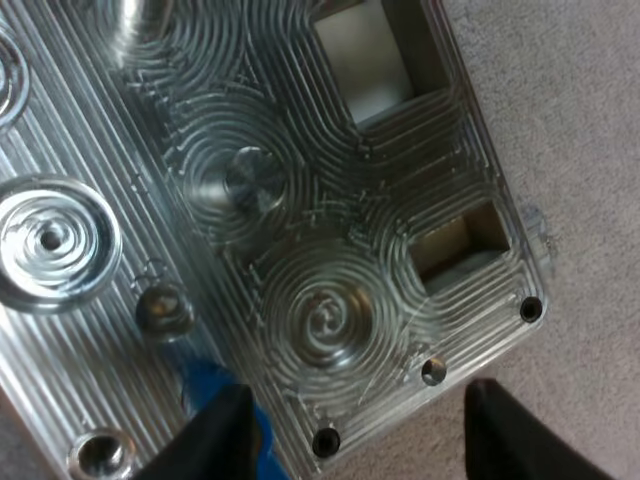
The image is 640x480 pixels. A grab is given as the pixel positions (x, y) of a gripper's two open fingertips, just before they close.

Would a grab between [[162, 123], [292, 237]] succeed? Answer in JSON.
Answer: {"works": true}

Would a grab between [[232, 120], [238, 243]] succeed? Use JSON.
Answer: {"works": true}

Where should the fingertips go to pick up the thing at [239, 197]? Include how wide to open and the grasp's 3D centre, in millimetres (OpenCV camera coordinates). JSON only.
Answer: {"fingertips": [[224, 117], [236, 245]], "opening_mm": 37, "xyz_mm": [-28, -20, 178]}

